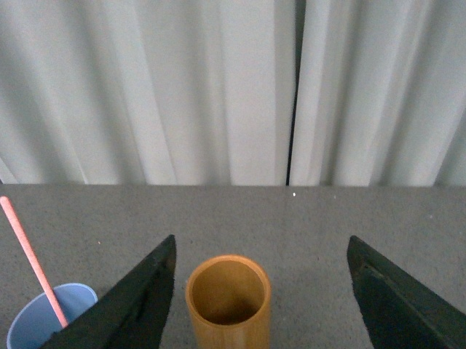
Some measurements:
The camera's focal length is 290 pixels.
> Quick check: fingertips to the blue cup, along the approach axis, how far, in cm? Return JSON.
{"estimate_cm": 10.5}
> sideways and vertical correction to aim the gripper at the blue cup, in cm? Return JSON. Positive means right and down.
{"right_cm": -21.1, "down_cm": 20.8}
